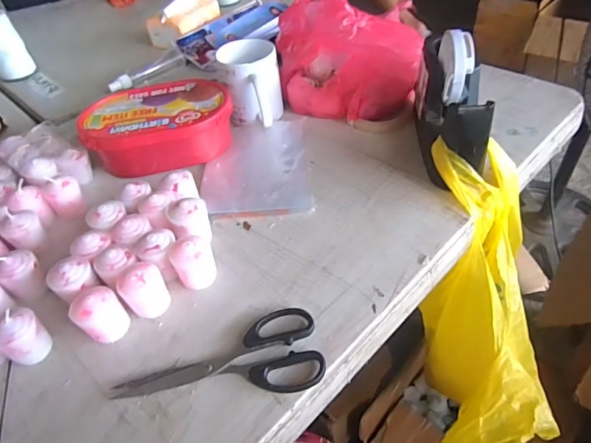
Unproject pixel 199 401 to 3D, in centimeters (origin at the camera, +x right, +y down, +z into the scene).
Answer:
(-7.8, 14.7, 36.0)

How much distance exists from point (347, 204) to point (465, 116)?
0.155m

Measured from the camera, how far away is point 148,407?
361 mm

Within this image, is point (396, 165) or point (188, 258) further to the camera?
point (396, 165)

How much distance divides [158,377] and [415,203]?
31.6 cm

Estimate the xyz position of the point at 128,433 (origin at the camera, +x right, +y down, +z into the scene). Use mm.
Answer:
(-132, 168, 351)

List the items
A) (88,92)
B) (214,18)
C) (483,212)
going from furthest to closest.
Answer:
1. (214,18)
2. (88,92)
3. (483,212)

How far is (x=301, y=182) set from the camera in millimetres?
533

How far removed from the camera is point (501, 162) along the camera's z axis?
48.5cm

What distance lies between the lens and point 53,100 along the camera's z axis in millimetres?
781

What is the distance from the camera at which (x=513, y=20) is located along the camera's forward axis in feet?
6.607

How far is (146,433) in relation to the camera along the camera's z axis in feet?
1.145

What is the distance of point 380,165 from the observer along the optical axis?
0.546 m

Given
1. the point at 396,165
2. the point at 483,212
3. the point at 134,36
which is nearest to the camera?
the point at 483,212

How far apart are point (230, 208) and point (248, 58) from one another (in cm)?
22.7

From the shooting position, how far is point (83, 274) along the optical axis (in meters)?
0.419

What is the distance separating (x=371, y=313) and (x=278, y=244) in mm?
127

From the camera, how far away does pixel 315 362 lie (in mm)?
372

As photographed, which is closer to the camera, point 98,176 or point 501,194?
point 501,194

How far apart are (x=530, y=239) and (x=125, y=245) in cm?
122.4

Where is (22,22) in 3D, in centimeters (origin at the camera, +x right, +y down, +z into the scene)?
(-68.3, -49.9, 111.8)

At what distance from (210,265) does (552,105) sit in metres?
0.514

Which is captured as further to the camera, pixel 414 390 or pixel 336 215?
pixel 414 390
